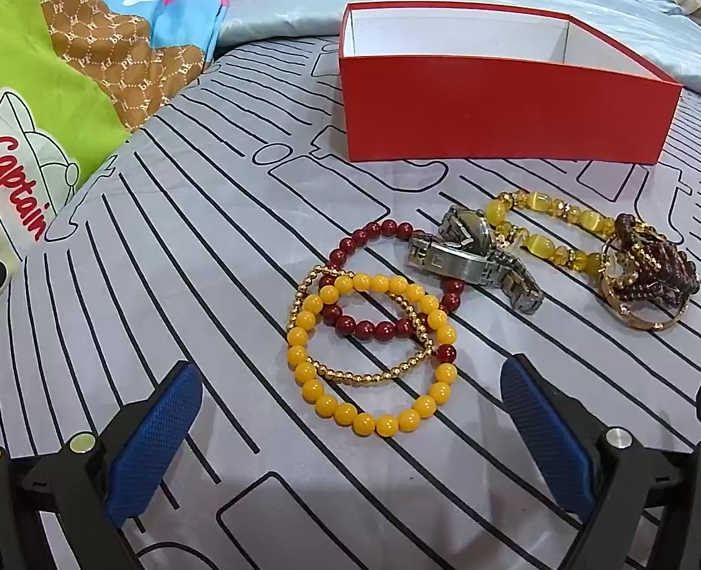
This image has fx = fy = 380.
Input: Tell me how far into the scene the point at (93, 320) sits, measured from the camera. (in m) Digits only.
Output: 0.160
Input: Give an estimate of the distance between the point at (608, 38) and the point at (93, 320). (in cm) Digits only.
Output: 41.8
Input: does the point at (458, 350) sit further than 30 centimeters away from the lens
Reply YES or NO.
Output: NO
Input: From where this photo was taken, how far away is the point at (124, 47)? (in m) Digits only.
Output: 0.324
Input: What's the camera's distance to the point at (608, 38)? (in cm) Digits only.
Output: 21.9
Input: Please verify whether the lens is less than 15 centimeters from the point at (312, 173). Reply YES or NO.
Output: NO
